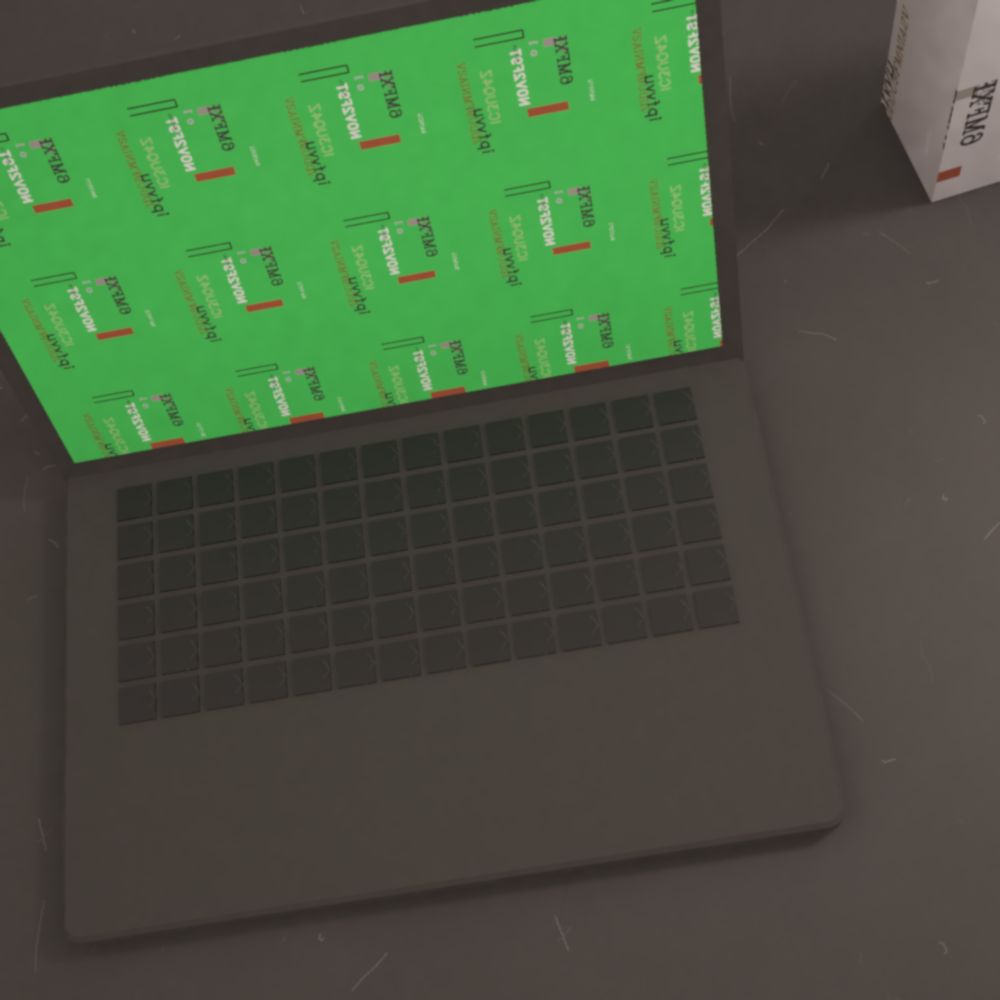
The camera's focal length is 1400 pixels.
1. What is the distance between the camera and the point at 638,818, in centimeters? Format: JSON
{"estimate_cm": 54.7}
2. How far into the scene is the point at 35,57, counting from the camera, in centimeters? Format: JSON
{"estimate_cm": 77.3}
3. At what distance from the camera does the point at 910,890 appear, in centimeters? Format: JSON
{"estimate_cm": 53.3}
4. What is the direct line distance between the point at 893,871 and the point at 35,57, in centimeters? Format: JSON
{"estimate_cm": 60.8}
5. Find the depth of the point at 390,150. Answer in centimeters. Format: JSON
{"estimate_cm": 53.5}
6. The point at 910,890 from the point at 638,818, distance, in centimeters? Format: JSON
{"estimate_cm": 10.6}
